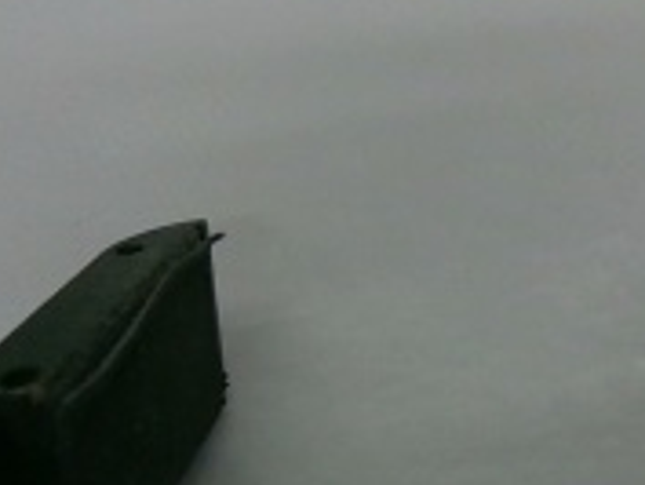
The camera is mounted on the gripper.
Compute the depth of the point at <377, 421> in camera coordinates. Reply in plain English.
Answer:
The z-distance from the camera to the point at <377, 421> is 4.0 inches.
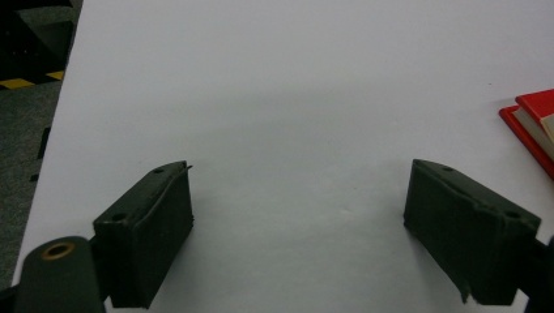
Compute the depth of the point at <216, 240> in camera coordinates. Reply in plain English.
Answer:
The z-distance from the camera to the point at <216, 240> is 3.9 inches.
